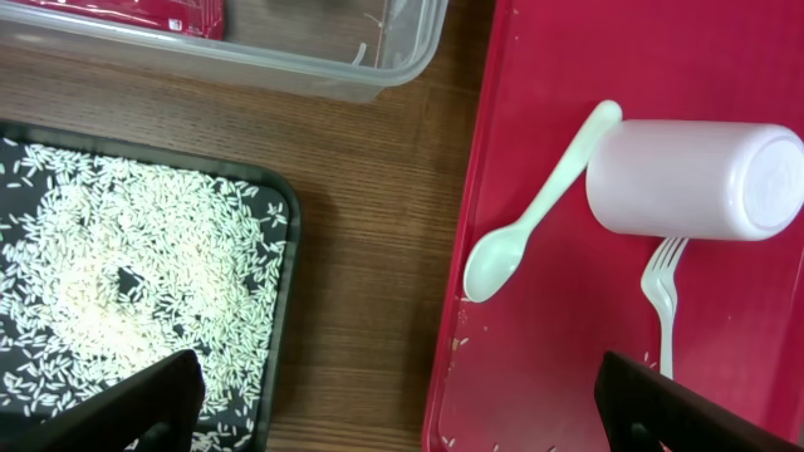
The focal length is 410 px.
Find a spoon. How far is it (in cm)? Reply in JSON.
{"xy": [495, 256], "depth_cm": 26.0}
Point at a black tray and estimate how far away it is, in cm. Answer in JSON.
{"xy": [20, 132], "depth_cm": 21.0}
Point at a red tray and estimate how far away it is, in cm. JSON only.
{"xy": [687, 58], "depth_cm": 27.9}
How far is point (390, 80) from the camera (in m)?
0.159
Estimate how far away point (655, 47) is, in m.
0.274
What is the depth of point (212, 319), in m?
0.236
